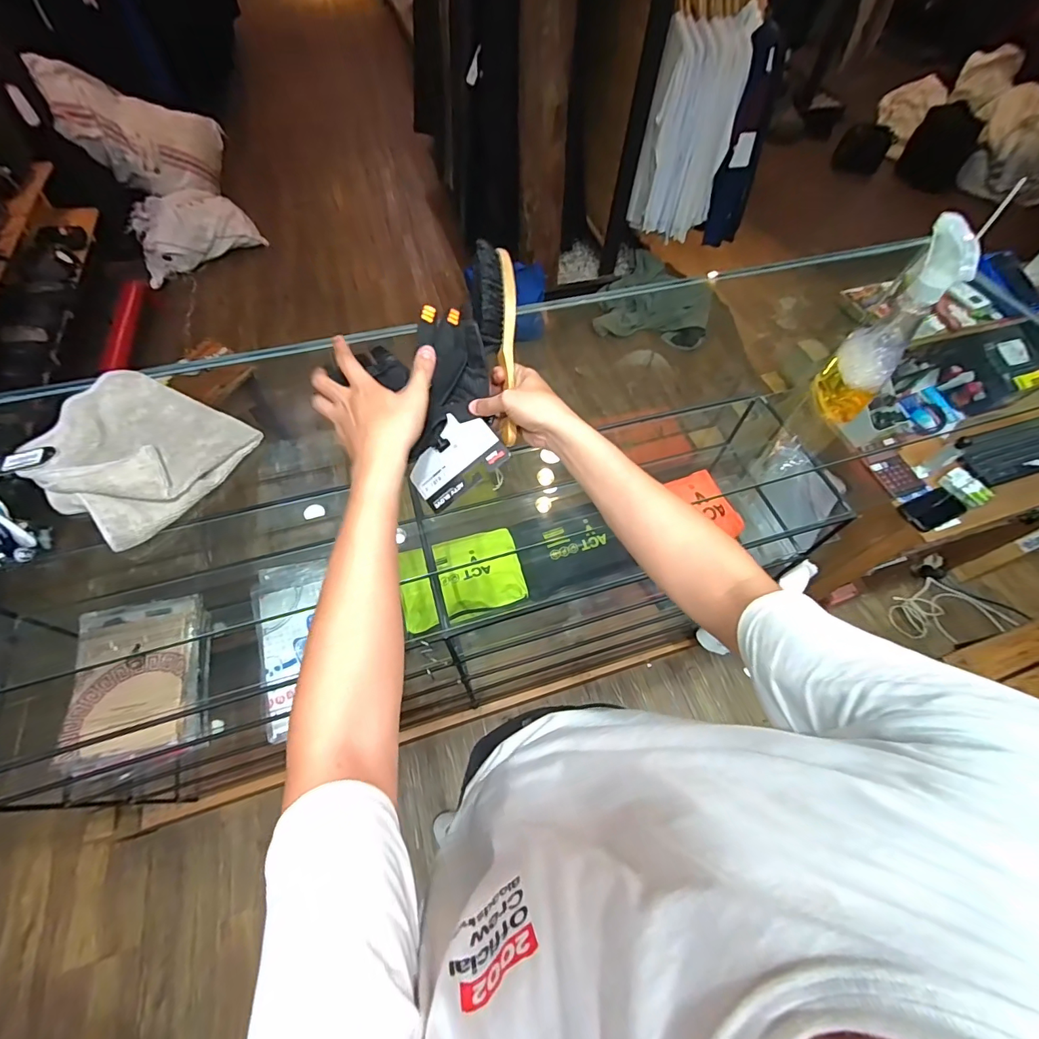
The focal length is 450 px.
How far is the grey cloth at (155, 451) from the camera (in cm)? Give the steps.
Opposite edges: (235, 418), (109, 548)
Physical size across the line of sight: about 20.8 cm
Apparent size = sqrt((235 - 109)^2 + (548 - 418)^2) = 181 px
Depth = focal length * physical size / apparent size = 450 * 20.8 / 181 = 51.7 cm
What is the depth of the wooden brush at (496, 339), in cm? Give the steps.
Opposite edges: (502, 247), (502, 440)
Physical size across the line of sight: about 22.9 cm
Apparent size = 440 - 247 = 193 px
Depth = focal length * physical size / apparent size = 450 * 22.9 / 193 = 53.4 cm
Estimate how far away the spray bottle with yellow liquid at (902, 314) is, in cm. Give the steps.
Opposite edges: (970, 228), (824, 419)
Physical size across the line of sight: about 28.8 cm
Apparent size = sqrt((970 - 824)^2 + (419 - 228)^2) = 240 px
Depth = focal length * physical size / apparent size = 450 * 28.8 / 240 = 54.0 cm
